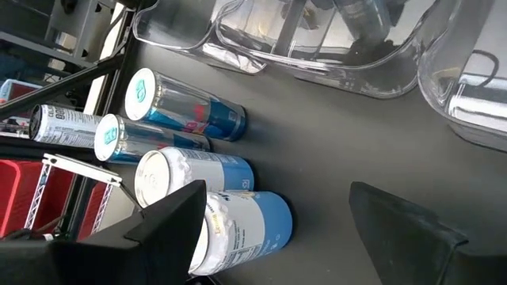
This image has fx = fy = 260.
The silver-topped soda can near (64, 127) sits on which side of the fingers, left or right? Tell me briefly. The silver-topped soda can near (64, 127) lies to the gripper's left.
Is the fingertip distance to the blue-and-silver soda can near (166, 103) shorter than 9 cm? no
Say the depth of the silver-topped soda can near (64, 127). Answer in cm. Tell me briefly. The silver-topped soda can near (64, 127) is at a depth of 36.1 cm.
